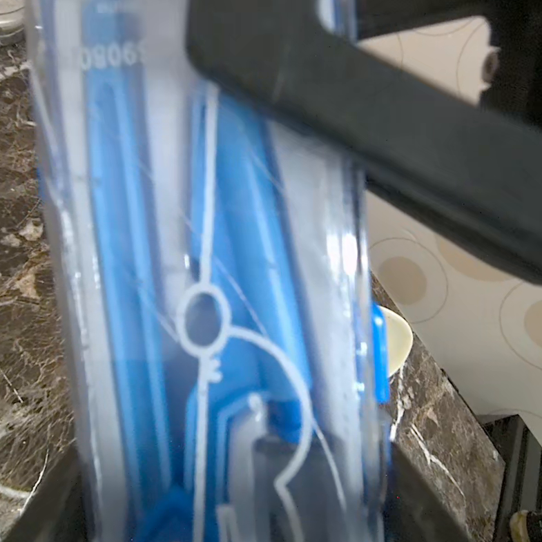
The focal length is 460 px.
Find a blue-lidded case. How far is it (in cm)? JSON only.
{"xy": [205, 210], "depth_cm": 6.6}
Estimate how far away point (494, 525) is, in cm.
40.7
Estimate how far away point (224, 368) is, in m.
0.066
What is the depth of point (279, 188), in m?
0.065
